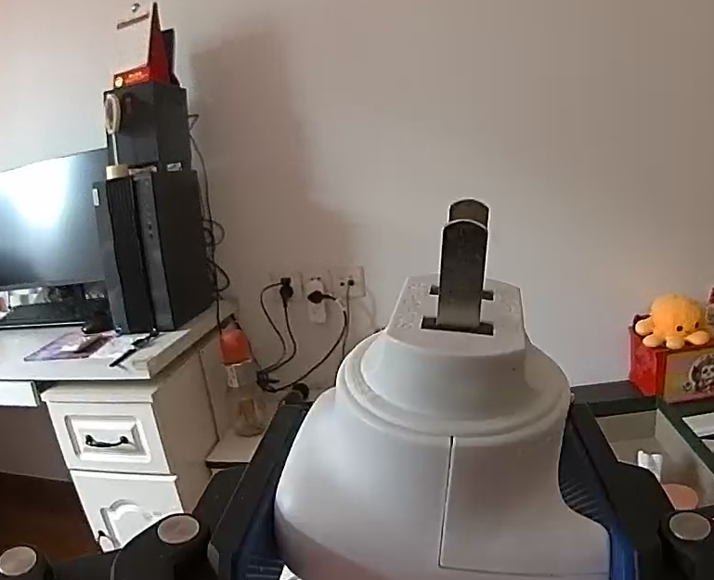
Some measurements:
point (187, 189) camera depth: 1.4 m.
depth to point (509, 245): 1.5 m.
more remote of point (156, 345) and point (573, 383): Point (573, 383).
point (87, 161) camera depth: 1.4 m.
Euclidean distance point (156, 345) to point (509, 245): 0.9 m.
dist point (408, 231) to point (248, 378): 0.6 m.
